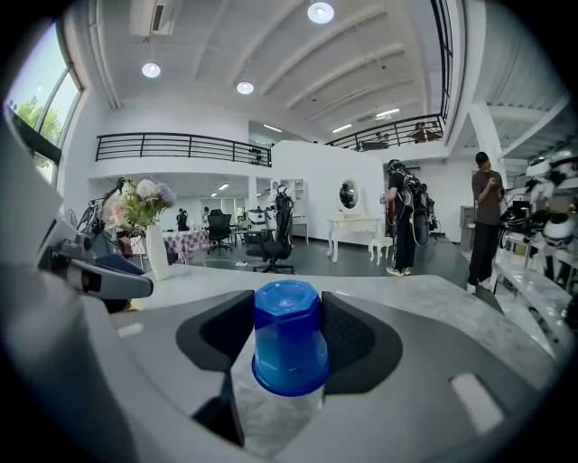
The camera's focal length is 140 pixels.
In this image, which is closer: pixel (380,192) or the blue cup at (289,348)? the blue cup at (289,348)
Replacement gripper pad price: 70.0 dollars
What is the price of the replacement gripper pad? 70.0 dollars
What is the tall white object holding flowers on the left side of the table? It is a white vase with a bouquet of flowers in it.
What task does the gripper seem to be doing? Gripping a blue cup
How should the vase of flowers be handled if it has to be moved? Hold it firmly around its body and keep it upright so it doesn't tip over.
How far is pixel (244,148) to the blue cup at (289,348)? 5.61 metres
